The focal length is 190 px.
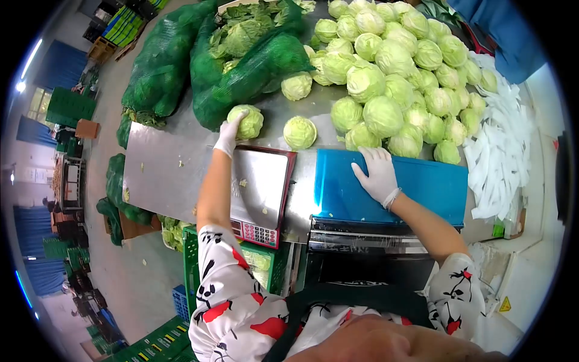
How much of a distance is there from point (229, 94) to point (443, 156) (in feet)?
2.370

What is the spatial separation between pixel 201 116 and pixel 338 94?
0.506 m

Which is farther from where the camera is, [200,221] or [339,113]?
[339,113]

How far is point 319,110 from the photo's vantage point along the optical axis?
0.642 metres

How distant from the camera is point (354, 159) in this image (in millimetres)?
441

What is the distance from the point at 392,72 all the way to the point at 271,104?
450 millimetres

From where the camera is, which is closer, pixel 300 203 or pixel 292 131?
pixel 292 131

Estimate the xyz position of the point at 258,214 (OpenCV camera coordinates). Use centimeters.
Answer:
(-8.1, 10.2, 54.4)

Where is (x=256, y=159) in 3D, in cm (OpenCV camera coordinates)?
(-8.8, -6.1, 54.5)

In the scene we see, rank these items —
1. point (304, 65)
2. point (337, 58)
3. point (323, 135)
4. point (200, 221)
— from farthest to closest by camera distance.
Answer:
point (323, 135)
point (304, 65)
point (337, 58)
point (200, 221)

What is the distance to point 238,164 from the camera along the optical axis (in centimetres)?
55.7

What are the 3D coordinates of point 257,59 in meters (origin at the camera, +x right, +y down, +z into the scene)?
(-0.082, -0.351, 0.456)

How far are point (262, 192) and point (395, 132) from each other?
0.399 m

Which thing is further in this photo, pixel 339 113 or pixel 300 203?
pixel 300 203

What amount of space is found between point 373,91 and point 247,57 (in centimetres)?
37.2

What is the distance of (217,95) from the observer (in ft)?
1.657

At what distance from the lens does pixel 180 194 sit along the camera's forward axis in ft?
2.465

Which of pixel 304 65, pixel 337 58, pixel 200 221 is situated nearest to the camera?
pixel 200 221

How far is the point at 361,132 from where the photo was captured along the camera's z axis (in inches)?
18.34

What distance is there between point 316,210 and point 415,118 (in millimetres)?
445

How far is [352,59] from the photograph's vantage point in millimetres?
436

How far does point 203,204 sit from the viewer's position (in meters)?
0.371

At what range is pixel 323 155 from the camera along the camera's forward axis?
1.507 ft
